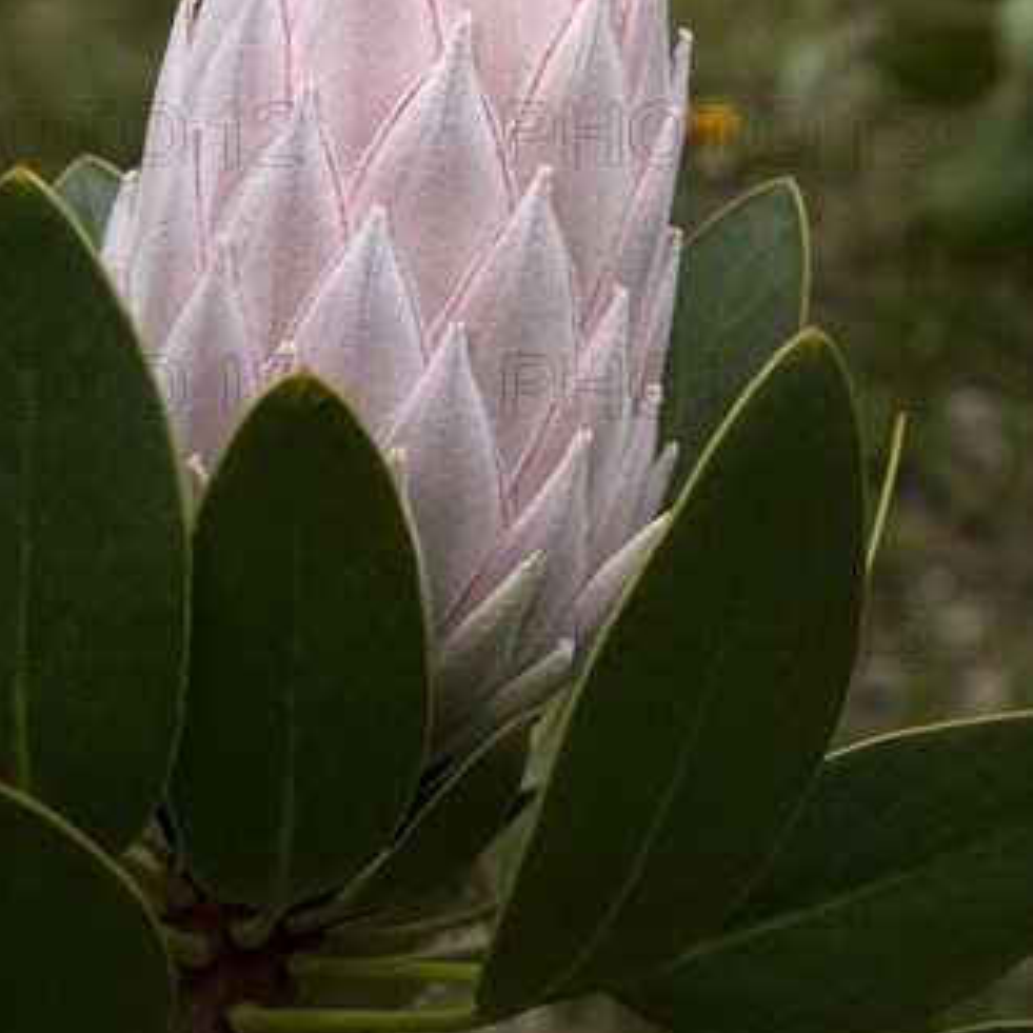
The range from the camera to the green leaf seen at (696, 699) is 454 millimeters.
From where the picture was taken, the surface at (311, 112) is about 459 millimeters away.
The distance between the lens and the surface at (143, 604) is 451 millimeters.
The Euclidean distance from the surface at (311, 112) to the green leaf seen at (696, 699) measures 73 millimeters.
